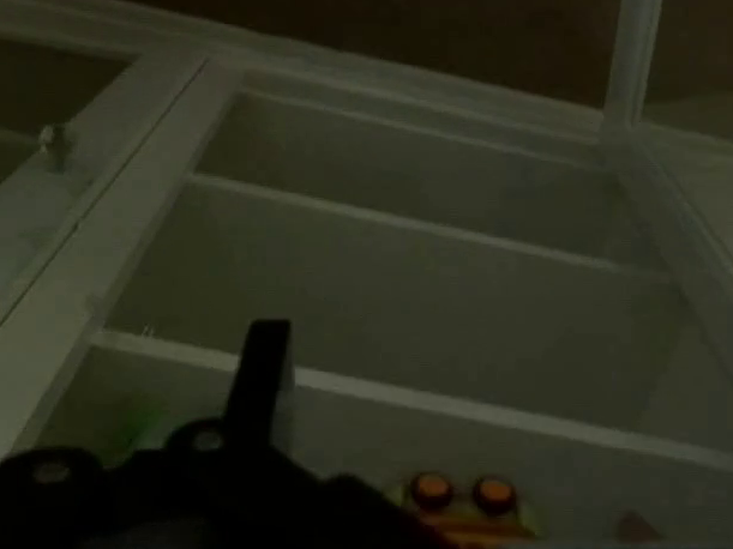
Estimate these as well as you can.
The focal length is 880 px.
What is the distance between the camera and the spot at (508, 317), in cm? Roughly 85.1cm
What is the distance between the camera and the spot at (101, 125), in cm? Roughly 78.0cm
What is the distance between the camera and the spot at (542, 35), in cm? Roughly 115.8cm
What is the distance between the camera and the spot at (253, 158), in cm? Roughly 105.6cm
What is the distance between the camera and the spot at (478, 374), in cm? Roughly 87.3cm
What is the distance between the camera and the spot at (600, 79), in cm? Roughly 119.0cm
